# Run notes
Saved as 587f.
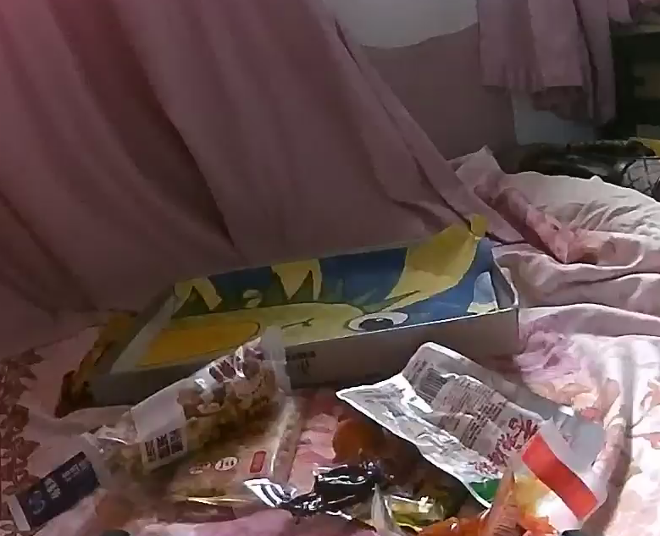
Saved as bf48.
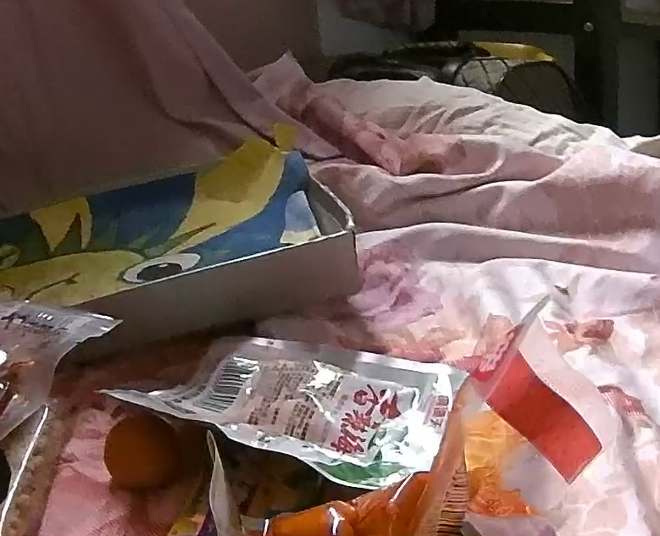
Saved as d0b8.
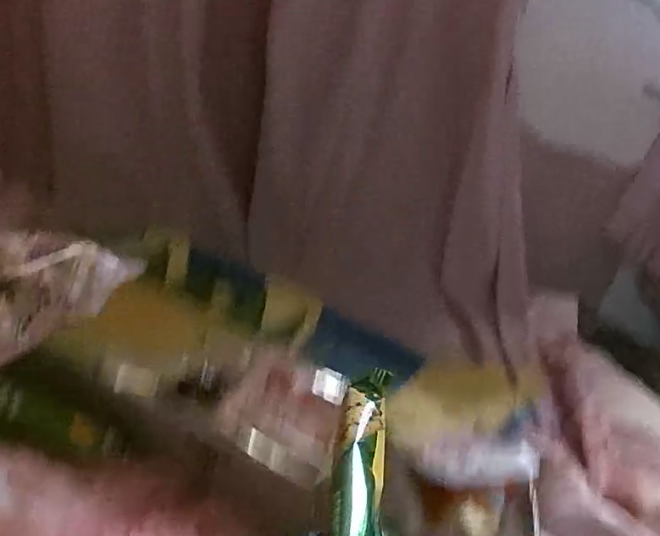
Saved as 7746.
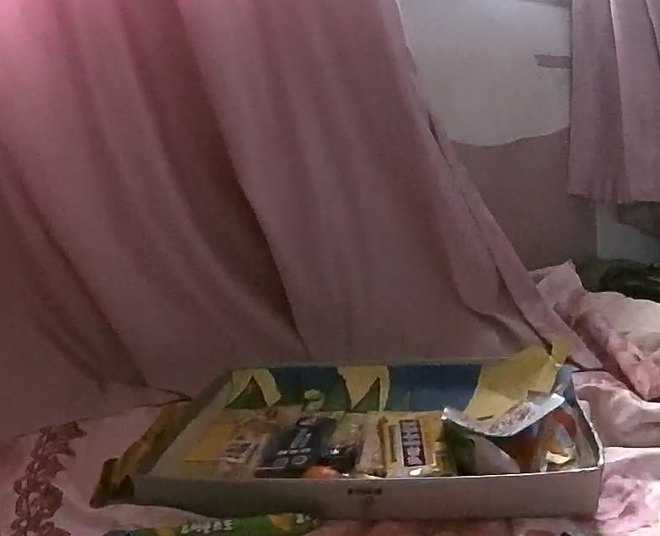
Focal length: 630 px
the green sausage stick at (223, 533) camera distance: 40.0cm
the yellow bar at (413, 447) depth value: 45.5cm
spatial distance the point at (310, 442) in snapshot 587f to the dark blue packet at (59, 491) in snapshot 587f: 17.9cm
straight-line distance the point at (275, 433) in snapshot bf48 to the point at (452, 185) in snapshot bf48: 27.4cm
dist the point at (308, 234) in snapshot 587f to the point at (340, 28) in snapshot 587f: 28.2cm
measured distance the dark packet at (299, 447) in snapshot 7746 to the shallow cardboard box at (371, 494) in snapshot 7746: 9.6cm
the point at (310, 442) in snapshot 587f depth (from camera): 41.7cm
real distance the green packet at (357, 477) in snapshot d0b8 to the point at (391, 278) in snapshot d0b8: 54.8cm
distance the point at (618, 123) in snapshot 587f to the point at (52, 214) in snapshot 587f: 94.8cm
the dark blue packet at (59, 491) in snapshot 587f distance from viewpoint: 38.9cm
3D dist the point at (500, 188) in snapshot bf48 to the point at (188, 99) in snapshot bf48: 38.6cm
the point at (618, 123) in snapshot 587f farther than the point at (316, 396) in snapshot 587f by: 59.7cm
